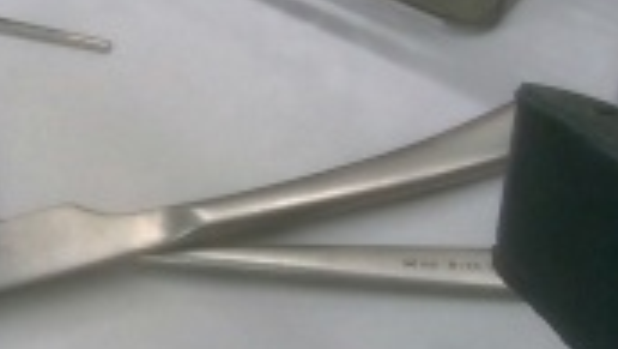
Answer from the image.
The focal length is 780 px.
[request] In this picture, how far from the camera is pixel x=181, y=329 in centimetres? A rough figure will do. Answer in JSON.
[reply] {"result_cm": 20}
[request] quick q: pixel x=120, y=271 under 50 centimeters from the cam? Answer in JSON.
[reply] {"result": true}
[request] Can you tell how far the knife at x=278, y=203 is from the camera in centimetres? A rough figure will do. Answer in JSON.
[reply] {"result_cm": 22}
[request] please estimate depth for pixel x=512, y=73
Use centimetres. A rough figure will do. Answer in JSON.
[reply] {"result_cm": 25}
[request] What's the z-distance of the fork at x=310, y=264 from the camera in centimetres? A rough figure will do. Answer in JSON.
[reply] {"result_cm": 21}
